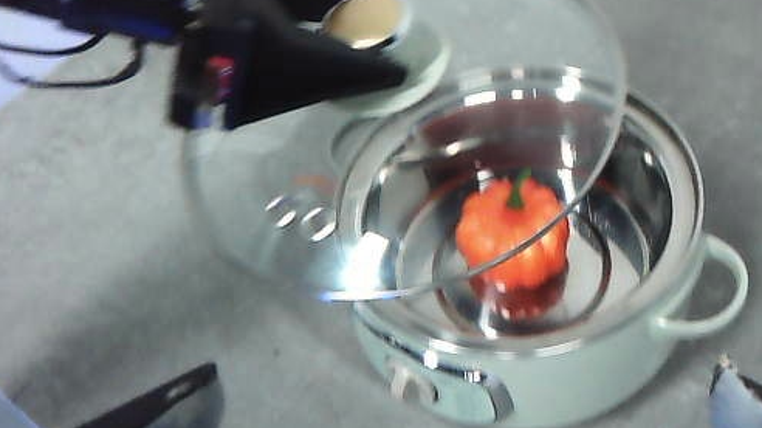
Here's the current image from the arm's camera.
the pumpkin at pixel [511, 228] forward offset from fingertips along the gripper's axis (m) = 0.334
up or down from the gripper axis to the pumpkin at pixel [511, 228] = down
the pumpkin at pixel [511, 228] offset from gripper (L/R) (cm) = right: 3.0
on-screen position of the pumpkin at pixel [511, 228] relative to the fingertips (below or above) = above
